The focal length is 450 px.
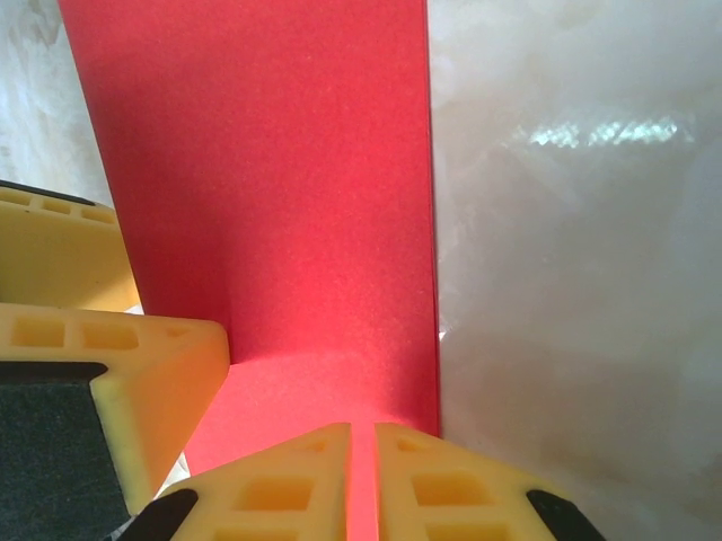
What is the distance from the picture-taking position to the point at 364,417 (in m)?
0.107

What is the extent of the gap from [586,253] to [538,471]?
4.3 centimetres

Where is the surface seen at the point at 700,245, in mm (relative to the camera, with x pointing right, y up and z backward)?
(45, 4, -58)

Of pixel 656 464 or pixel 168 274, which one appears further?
pixel 168 274

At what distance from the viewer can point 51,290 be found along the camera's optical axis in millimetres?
128

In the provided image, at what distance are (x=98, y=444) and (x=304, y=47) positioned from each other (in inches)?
3.11

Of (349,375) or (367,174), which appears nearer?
(367,174)

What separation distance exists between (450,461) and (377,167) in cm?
5.3

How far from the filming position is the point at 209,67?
0.319 feet

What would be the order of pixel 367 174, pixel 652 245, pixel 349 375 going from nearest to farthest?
pixel 652 245, pixel 367 174, pixel 349 375

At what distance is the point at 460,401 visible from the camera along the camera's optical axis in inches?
3.57

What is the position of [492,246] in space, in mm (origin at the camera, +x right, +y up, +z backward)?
(23, 5, -77)

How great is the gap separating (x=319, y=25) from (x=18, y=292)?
0.111 metres

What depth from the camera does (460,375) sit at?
89mm

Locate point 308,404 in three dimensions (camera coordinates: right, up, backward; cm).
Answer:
(-1.4, -3.4, -11.6)

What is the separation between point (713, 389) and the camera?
62 millimetres

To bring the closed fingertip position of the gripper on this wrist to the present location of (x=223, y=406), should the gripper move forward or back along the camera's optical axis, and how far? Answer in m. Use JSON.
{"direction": "forward", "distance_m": 0.039}

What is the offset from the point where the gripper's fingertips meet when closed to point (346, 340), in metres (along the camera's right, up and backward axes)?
(-0.004, 0.020, -0.008)

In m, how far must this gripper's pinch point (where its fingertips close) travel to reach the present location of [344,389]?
0.017

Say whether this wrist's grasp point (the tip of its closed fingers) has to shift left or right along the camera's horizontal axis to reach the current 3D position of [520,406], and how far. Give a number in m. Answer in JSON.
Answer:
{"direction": "right", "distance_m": 0.029}

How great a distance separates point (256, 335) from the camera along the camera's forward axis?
116 millimetres

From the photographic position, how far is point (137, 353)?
3.31 inches

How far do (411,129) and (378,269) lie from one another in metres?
0.028

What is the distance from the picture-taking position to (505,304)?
79mm

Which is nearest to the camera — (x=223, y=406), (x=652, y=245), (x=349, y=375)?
(x=652, y=245)

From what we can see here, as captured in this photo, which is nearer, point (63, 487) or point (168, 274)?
point (63, 487)

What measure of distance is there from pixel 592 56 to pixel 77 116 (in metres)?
0.187
